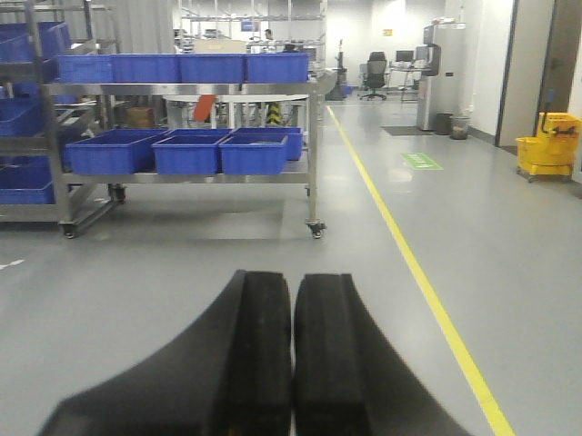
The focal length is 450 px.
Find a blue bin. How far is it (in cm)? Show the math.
Position in the image: (265, 67)
Edge pixels: (246, 68), (307, 68)
Apparent span = 307 - 246 = 61 px
True span ≈ 31.4 cm
Depth = focal length × true span / apparent span = 450 × 31.4 / 61 = 231.6 cm
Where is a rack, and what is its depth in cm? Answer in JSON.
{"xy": [302, 172], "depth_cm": 244.1}
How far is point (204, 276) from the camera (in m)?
2.12
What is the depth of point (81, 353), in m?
1.59
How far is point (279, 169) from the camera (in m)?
2.35
